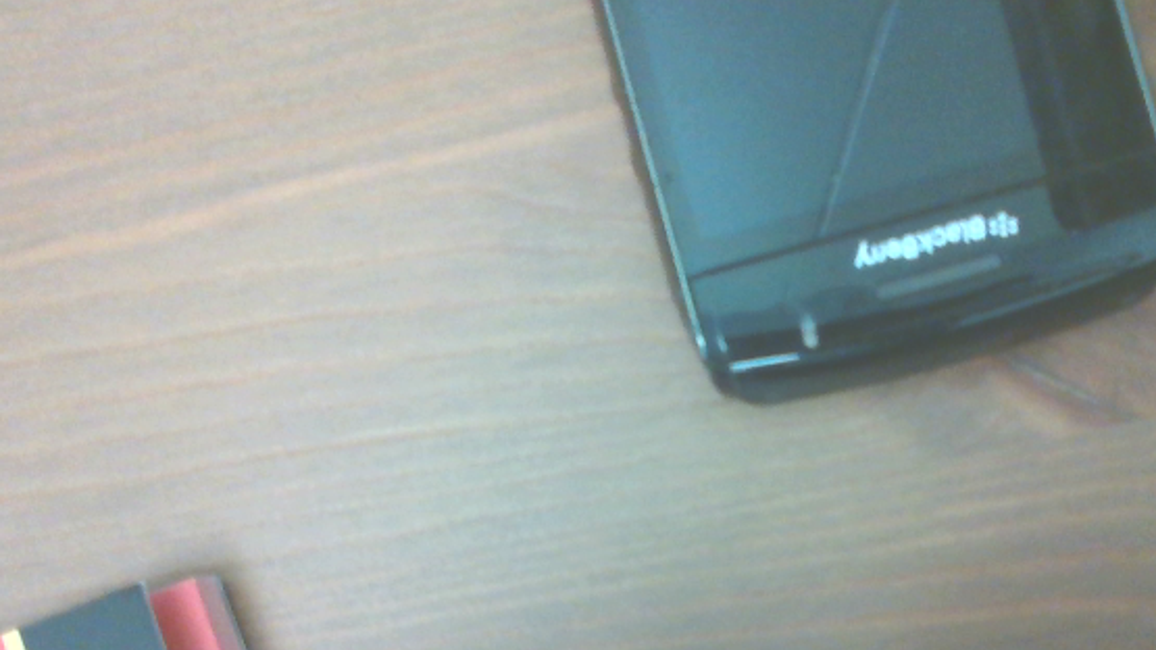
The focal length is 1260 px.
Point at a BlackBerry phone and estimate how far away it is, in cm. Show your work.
Location: (894, 169)
Edge pixels: (654, 202), (1140, 68)
Size in pixels = √((1140 − 654)² + (202 − 68)²) = 504 px
Physical size ≈ 6.2 cm
Depth = focal length × physical size ÷ size in pixels = 1260 × 6.2 ÷ 504 = 15.5 cm
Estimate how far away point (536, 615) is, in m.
0.18
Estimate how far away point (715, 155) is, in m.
0.16
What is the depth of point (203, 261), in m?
0.18
